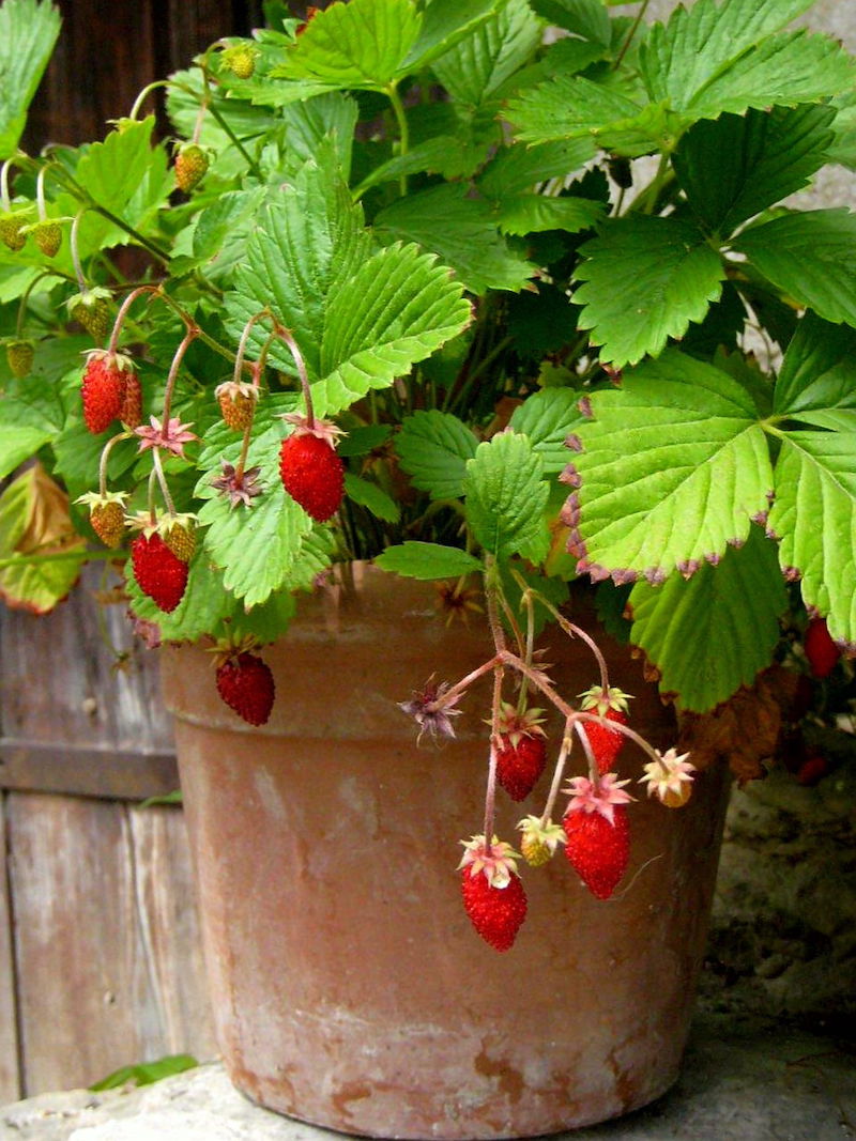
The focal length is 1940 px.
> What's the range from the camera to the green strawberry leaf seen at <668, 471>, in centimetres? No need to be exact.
It's roughly 42 centimetres from the lens.
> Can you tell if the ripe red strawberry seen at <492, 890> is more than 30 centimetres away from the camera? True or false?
True.
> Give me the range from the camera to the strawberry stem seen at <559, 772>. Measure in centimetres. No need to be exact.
39 centimetres or so.
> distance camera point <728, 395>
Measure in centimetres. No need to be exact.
Close to 44 centimetres.
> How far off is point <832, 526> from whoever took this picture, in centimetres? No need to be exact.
Looks like 41 centimetres.
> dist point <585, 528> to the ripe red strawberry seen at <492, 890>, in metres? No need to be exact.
Roughly 0.08 metres in a straight line.
